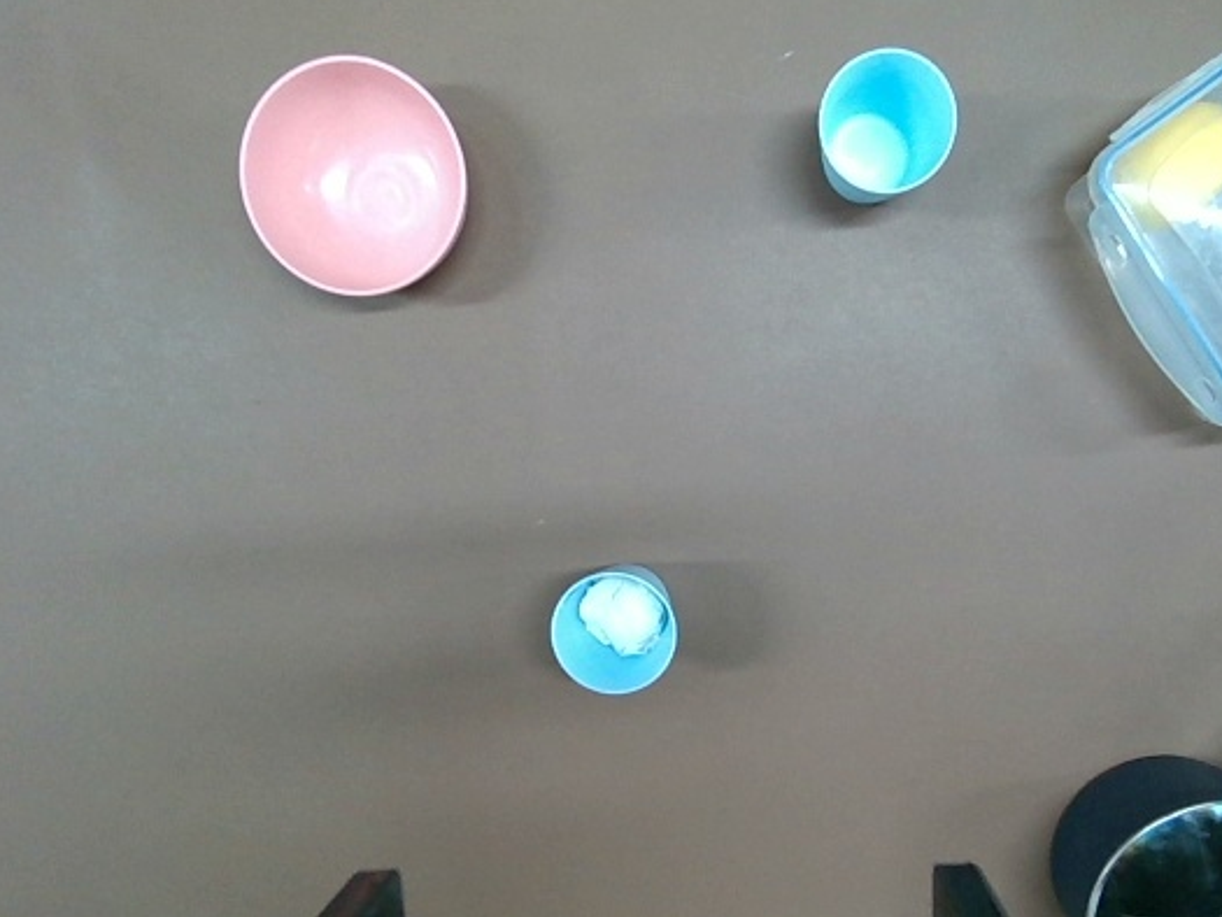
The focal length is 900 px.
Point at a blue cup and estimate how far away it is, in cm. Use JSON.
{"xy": [890, 110], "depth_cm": 55.2}
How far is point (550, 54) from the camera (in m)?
0.564
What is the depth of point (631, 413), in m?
0.605
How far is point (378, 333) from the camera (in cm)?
59.7
